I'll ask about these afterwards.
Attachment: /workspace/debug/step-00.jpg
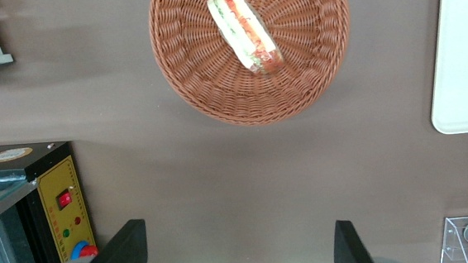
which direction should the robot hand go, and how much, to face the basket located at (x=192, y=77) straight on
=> 10.6 centimeters left; 6.5 centimeters up
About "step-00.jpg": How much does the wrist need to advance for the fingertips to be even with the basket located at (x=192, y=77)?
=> 36.8 centimeters
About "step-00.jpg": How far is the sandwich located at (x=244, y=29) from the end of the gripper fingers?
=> 30.7 centimeters
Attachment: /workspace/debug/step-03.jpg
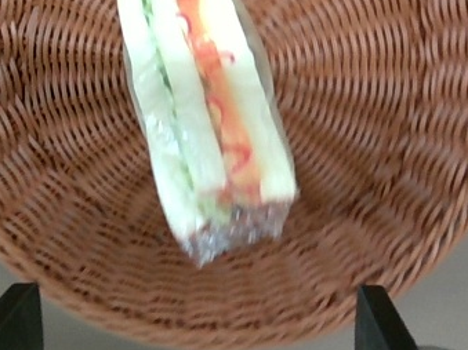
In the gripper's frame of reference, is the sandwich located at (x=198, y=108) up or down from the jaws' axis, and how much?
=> 5.2 centimeters up
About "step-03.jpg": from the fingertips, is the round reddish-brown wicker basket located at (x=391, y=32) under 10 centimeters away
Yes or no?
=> no
